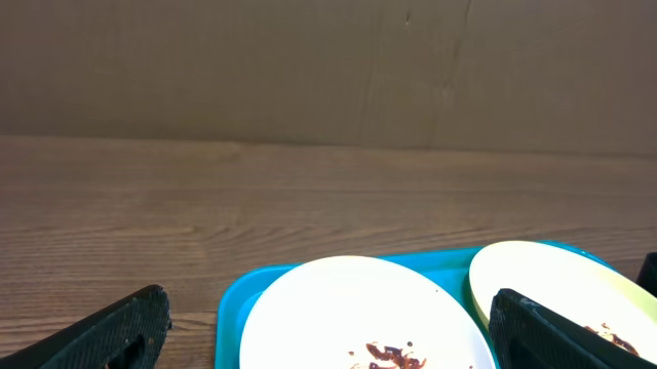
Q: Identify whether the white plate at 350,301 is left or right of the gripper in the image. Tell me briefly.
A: Right, that's it.
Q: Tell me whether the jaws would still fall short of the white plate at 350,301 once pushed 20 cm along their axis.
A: Nope
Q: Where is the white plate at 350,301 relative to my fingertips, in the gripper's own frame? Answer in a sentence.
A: You'd move 2.0 cm to the right, 15.4 cm down and 15.2 cm forward.
